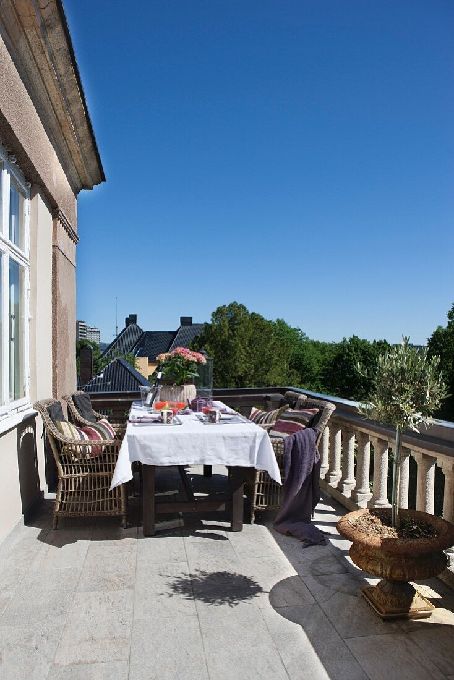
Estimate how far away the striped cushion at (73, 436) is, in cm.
342.0
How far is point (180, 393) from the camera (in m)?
4.562
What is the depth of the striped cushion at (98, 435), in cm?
386.7
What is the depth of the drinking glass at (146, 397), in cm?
487.5
